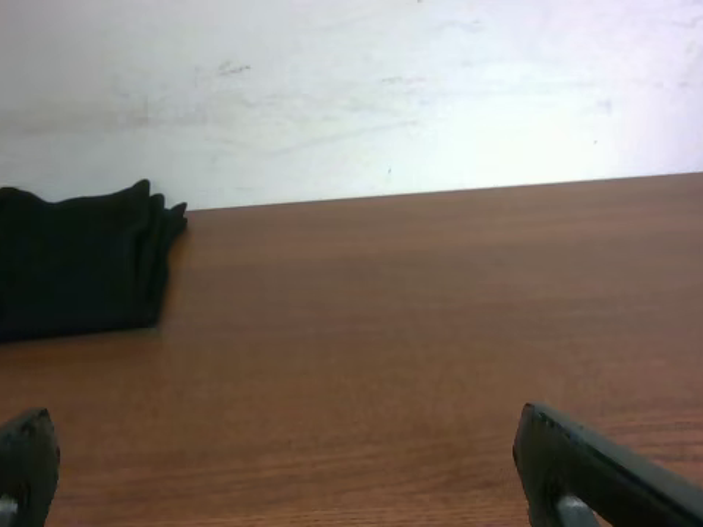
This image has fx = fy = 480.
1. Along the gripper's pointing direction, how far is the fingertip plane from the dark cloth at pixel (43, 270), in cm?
34.9 centimetres along the approach axis.
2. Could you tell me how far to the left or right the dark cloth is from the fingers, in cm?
My estimate is 24.6 centimetres left.
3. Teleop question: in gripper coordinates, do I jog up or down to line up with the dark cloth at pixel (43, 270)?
It's down in the gripper's frame.
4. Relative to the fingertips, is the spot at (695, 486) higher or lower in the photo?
In the photo, the spot at (695, 486) appears lower than the fingertips.
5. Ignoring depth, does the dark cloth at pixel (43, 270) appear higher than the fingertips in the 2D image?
Yes.
